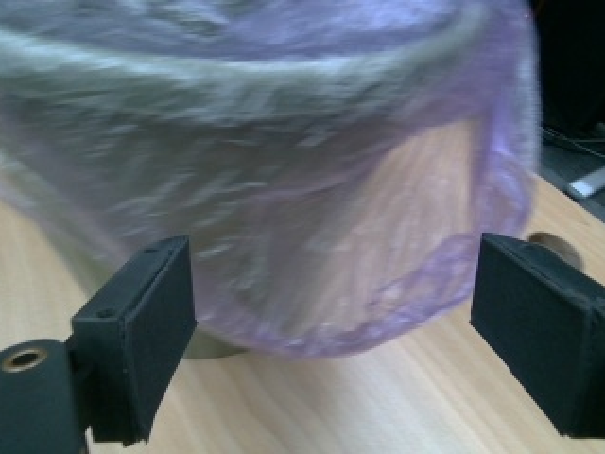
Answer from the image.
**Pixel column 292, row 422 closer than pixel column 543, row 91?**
Yes

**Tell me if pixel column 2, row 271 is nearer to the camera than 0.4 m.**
Yes

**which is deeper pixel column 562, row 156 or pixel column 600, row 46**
Pixel column 562, row 156

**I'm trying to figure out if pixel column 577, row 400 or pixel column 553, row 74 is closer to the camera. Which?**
Pixel column 577, row 400

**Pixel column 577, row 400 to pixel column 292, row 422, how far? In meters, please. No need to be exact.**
0.2 m

